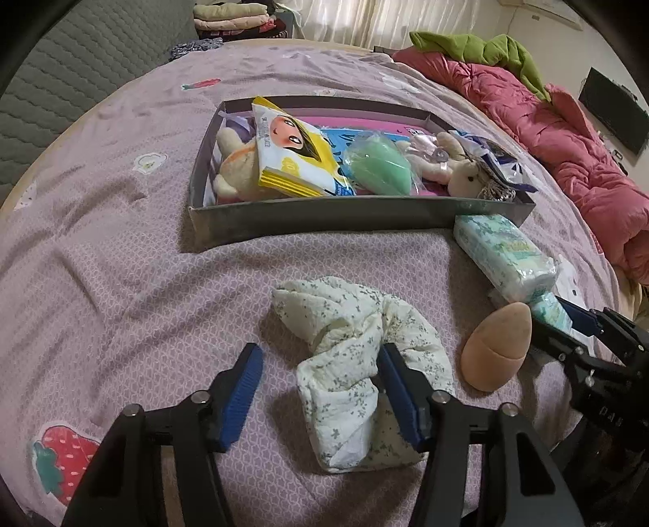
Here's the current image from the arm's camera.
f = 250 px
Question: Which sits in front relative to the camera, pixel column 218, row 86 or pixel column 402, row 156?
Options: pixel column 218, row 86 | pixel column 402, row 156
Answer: pixel column 402, row 156

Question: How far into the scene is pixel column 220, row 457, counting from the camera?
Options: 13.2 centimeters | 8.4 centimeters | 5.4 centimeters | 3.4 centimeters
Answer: 8.4 centimeters

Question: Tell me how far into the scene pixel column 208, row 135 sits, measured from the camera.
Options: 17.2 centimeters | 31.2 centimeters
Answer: 17.2 centimeters

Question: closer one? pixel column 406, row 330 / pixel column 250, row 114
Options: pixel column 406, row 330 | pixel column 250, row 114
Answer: pixel column 406, row 330

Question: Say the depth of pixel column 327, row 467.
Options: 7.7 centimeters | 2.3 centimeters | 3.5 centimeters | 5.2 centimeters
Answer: 7.7 centimeters

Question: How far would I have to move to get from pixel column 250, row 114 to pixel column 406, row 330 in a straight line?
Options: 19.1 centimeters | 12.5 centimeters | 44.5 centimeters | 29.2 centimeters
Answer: 29.2 centimeters

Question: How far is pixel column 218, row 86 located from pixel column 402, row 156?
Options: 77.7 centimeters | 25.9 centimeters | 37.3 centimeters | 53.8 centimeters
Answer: 37.3 centimeters

